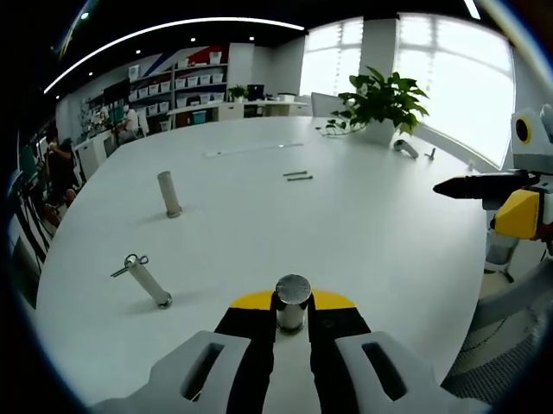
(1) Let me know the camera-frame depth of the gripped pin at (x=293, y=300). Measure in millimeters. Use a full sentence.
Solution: Relative to the camera, the gripped pin at (x=293, y=300) sits at a depth of 94 mm.
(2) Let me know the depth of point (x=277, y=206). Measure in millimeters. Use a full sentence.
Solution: Relative to the camera, point (x=277, y=206) sits at a depth of 267 mm.
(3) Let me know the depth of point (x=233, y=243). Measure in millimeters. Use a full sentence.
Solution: Relative to the camera, point (x=233, y=243) sits at a depth of 203 mm.
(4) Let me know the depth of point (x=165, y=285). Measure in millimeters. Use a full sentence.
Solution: Relative to the camera, point (x=165, y=285) sits at a depth of 144 mm.
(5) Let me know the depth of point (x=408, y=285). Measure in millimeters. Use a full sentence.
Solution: Relative to the camera, point (x=408, y=285) sits at a depth of 165 mm.
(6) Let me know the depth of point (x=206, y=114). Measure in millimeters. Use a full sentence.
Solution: Relative to the camera, point (x=206, y=114) sits at a depth of 3852 mm.
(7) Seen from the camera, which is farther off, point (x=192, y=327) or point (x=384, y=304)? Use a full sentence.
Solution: Of point (x=192, y=327) and point (x=384, y=304), the more distant from the viewpoint is point (x=384, y=304).
